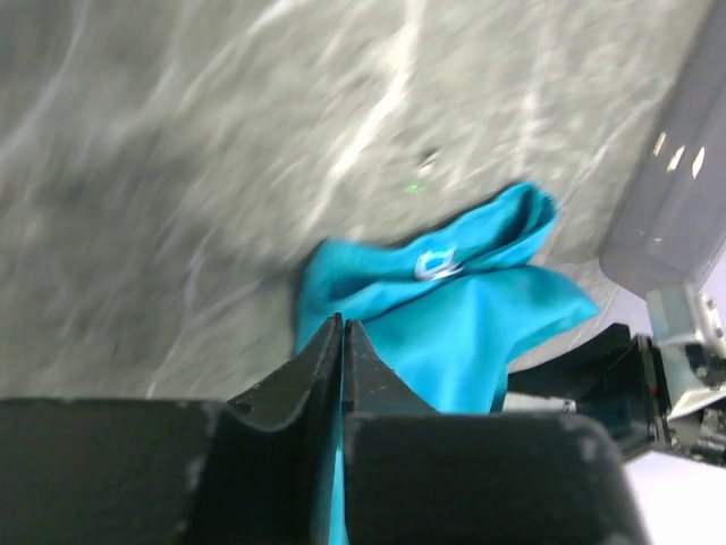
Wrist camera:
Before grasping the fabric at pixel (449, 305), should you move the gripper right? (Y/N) Y
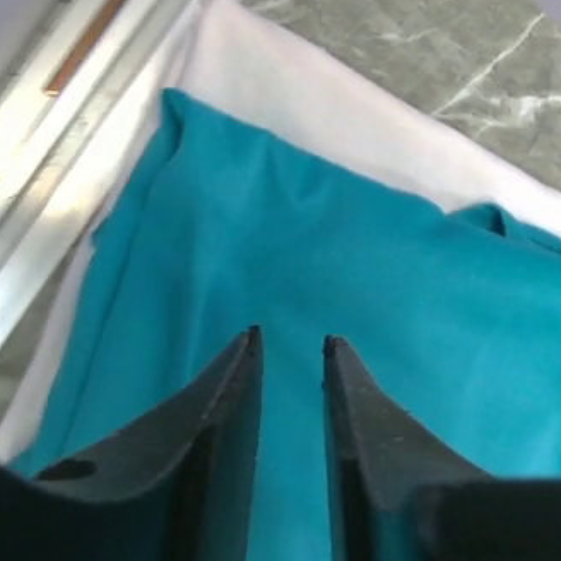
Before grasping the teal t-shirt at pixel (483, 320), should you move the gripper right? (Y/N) Y
